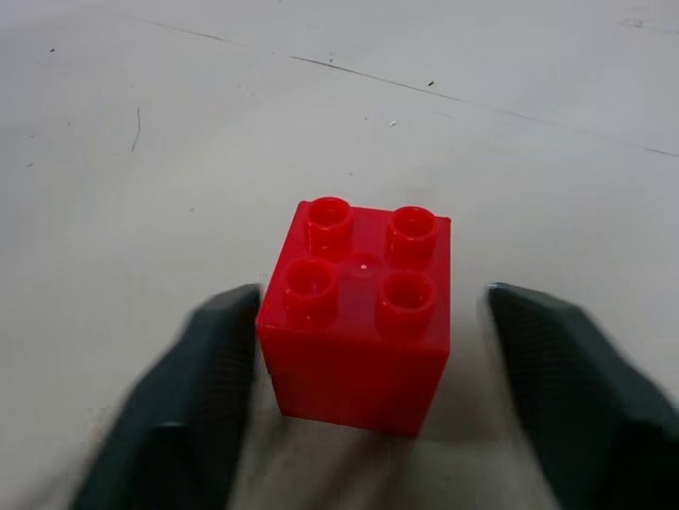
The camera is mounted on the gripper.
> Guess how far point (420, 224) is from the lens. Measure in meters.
0.080 meters.
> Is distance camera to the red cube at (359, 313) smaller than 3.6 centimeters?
Nope.
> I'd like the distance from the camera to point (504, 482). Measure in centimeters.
8.2 centimeters.
